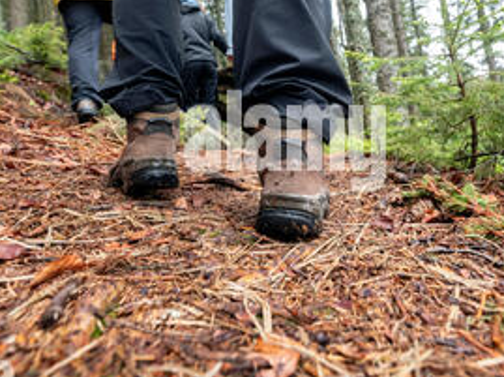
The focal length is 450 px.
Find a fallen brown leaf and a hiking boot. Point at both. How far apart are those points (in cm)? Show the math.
Fallen brown leaf: at (59, 269), depth ≈ 47.2 cm
Hiking boot: at (293, 188), depth ≈ 60.6 cm
Offset across the image ≈ 26.1 cm
Depth offset = 60.6 − 47.2 = 13.4 cm
Total distance = √(offset across the image² + depth offset²) = √(26.1² + 13.4²) = 29.3 cm
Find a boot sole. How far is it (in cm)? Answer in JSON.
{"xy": [289, 224], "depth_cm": 59.4}
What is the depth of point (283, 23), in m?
0.62
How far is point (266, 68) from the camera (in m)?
0.62
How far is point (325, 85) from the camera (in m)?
0.64
